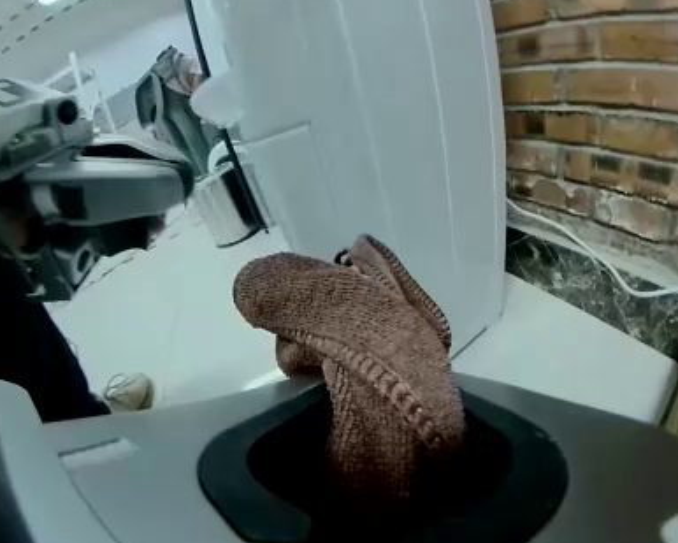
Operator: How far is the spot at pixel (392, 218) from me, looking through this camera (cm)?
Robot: The camera is 23.8 centimetres from the spot at pixel (392, 218).
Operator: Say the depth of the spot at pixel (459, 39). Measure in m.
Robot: 0.179 metres or so.
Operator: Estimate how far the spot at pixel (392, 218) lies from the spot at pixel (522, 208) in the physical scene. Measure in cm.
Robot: approx 35.1 centimetres
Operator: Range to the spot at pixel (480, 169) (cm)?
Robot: It's 25.9 centimetres away.
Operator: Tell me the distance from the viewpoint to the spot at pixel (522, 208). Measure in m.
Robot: It's 0.416 metres away.
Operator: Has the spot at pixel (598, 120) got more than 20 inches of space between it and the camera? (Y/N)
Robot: N.
